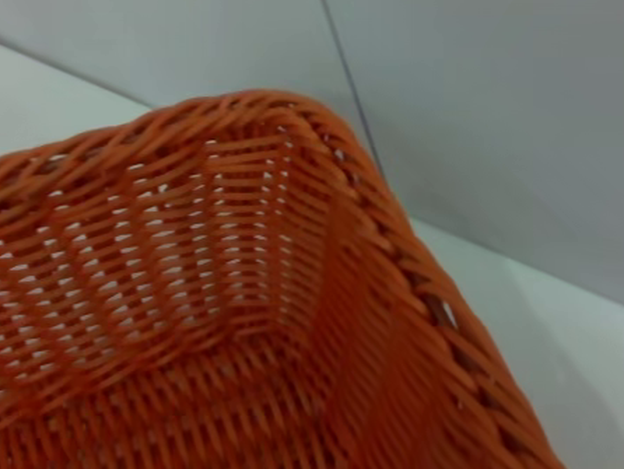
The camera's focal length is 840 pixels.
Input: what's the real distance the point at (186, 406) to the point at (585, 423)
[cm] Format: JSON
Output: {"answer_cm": 14.5}
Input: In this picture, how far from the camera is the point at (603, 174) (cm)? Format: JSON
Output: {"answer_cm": 25.7}
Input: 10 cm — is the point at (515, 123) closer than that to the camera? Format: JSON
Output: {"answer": false}
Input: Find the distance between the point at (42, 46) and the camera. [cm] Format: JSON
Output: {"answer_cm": 51.8}
